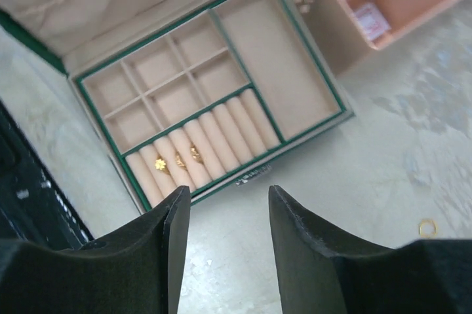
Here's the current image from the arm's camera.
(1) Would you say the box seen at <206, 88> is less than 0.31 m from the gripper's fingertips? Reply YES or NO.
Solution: YES
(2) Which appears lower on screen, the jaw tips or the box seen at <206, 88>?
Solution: the jaw tips
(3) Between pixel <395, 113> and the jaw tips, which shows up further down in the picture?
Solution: the jaw tips
